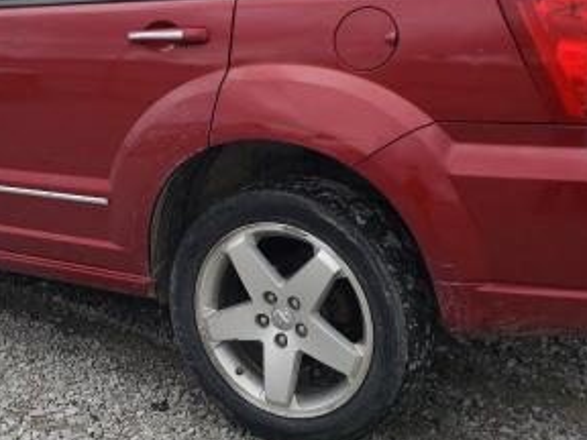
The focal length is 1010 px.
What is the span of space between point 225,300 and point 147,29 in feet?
2.78

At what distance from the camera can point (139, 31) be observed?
297 centimetres

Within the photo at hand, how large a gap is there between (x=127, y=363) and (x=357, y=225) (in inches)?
47.2

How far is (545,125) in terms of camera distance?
2546mm

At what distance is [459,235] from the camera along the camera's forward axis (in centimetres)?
265

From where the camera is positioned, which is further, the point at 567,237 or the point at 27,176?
the point at 27,176

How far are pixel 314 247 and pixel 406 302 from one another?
0.29m

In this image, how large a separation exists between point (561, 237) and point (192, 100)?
3.47 ft

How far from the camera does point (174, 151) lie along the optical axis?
294 cm

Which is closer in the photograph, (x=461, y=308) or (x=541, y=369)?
(x=461, y=308)

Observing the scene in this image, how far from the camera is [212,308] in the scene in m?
3.02

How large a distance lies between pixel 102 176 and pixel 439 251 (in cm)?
109

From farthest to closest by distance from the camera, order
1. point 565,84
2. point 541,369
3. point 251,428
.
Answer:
point 541,369
point 251,428
point 565,84

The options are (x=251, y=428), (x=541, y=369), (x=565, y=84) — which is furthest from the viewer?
(x=541, y=369)

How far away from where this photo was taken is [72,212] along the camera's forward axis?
3223mm

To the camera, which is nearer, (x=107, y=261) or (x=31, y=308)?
(x=107, y=261)

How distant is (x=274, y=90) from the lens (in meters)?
2.76

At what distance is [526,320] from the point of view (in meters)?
2.70

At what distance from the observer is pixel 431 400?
10.9 feet

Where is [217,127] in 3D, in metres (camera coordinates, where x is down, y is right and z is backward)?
(-0.26, -0.22, -2.85)

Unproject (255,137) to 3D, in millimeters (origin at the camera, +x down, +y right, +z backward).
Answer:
(-229, -105, -2803)

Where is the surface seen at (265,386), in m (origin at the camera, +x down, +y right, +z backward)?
(0.48, -0.08, -2.97)

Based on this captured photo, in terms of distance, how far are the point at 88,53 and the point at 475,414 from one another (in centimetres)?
163
